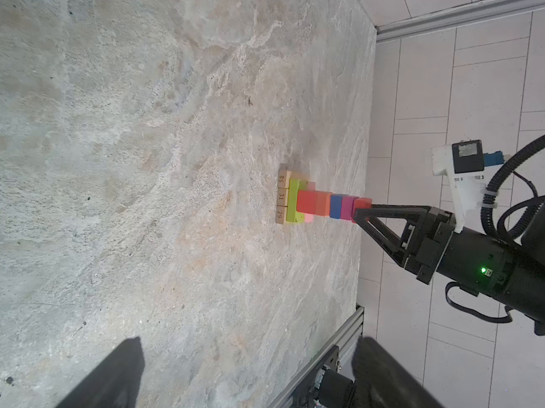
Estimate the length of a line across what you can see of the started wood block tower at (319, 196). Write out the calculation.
Actual span ≈ 11.3 cm
Edge pixels: (276, 196), (358, 196)
Span in the image = 358 - 276 = 82 px
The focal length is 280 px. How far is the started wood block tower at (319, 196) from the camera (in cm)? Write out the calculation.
Distance = focal length × actual span / span in the image = 280 × 11.3 / 82 = 38.6 cm
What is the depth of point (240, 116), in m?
0.345
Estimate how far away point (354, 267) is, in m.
0.753
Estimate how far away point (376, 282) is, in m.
0.817
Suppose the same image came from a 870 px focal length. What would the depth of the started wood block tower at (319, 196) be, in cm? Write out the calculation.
Distance = focal length × actual span / span in the image = 870 × 11.3 / 82 = 119.9 cm
